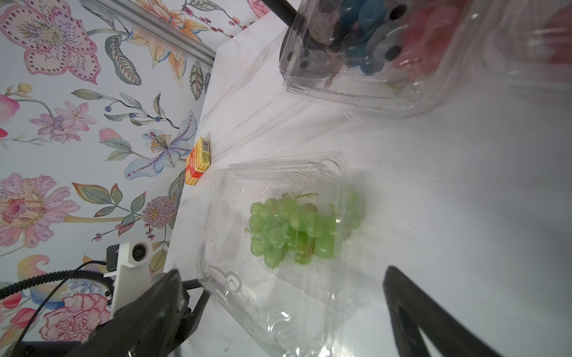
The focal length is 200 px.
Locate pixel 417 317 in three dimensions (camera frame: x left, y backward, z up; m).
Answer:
(-0.051, -0.074, -0.050)

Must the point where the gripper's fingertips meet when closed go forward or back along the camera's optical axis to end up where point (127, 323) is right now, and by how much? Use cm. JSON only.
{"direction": "back", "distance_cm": 3.0}

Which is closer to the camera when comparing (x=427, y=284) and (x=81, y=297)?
(x=427, y=284)

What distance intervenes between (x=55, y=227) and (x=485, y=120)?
0.737m

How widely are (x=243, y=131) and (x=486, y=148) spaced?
11.93 inches

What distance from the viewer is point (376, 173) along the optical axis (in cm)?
16.7

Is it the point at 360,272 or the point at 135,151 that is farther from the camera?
the point at 135,151

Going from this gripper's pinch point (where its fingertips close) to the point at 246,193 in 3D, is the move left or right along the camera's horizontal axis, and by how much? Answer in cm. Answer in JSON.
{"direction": "left", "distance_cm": 5.1}

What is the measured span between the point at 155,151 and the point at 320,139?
517 mm

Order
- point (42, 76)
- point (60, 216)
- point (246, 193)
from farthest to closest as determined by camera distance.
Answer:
point (60, 216), point (42, 76), point (246, 193)

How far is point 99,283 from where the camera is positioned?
52.3 cm

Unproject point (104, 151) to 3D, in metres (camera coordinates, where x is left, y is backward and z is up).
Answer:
(0.429, -0.489, 0.044)

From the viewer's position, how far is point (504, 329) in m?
0.105

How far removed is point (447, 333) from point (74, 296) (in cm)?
75.1

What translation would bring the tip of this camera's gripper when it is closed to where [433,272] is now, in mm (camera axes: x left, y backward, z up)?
(-99, -34, -11)

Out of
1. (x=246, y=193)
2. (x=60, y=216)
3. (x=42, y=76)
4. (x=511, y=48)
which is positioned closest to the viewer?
(x=511, y=48)

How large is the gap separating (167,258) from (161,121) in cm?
34.7

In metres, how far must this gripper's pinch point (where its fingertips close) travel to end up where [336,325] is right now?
0.113

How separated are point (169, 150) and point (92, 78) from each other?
217mm

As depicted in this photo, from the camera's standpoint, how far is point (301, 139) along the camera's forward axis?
0.240 meters

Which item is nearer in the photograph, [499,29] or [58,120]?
[499,29]

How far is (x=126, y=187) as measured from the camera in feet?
1.735

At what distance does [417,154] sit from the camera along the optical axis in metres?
0.148

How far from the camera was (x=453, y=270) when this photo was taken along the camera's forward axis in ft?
0.403

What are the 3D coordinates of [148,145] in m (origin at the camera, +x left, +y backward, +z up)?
(0.355, -0.545, 0.066)

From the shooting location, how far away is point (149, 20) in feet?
1.574

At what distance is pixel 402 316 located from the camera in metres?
0.083
